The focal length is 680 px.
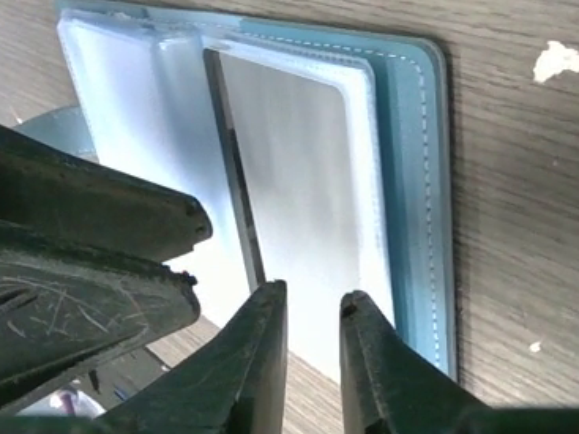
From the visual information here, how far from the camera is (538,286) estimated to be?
0.134 meters

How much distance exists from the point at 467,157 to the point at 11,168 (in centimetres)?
11.3

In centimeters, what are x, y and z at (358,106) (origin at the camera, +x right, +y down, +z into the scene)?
(1.4, -2.2, 13.6)

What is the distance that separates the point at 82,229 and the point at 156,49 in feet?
0.169

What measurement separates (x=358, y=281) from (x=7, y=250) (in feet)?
0.258

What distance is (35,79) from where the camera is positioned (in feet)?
0.953

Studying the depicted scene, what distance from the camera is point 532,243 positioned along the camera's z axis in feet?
0.428

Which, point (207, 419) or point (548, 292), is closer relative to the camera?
point (207, 419)

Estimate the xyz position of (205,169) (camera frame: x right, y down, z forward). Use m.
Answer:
(-0.024, -0.014, 0.198)

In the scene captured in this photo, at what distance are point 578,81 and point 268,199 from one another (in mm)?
89

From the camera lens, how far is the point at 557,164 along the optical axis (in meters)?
0.119

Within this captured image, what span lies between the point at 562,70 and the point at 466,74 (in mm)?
19

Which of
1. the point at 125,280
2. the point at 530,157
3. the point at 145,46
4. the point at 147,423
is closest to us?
the point at 147,423

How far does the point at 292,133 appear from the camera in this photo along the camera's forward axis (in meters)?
0.158

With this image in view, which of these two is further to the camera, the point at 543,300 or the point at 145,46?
the point at 145,46

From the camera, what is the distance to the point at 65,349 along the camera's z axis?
16.2cm

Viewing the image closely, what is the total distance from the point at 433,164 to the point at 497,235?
0.020 meters

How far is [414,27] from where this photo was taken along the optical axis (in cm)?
13.0

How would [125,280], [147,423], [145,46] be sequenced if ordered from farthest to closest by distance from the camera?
[145,46] > [125,280] > [147,423]

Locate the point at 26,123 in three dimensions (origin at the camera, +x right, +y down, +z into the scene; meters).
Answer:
(-0.099, -0.035, 0.261)

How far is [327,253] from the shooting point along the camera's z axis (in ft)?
0.556

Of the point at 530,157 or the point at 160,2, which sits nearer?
the point at 530,157

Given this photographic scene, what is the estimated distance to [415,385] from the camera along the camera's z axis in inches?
3.51
